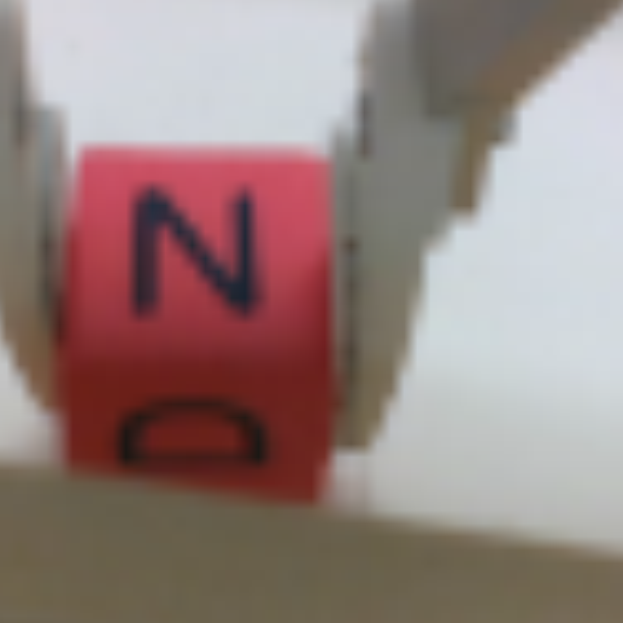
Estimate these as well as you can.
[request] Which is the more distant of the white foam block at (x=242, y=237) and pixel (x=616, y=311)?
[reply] not found
